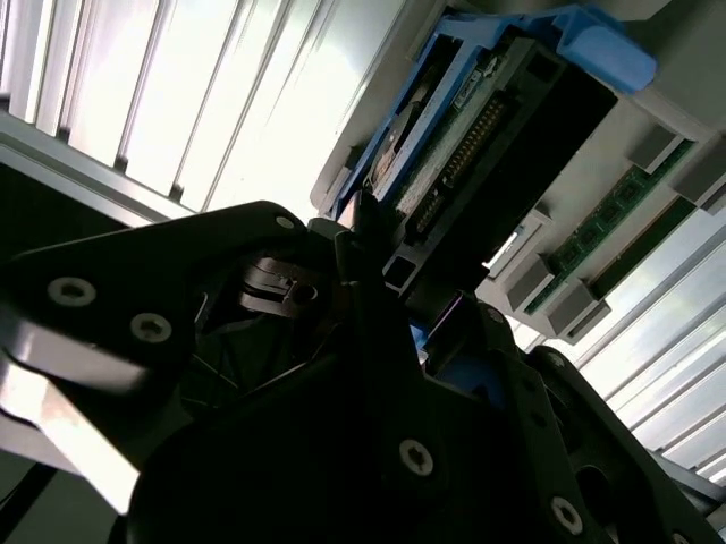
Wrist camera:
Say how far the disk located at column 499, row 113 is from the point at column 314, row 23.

about 18 centimetres

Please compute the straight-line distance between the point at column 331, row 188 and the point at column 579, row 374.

about 19 centimetres

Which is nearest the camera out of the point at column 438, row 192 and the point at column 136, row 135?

the point at column 438, row 192

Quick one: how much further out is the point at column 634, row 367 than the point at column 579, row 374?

about 22 centimetres

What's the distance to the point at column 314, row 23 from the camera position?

about 25 centimetres

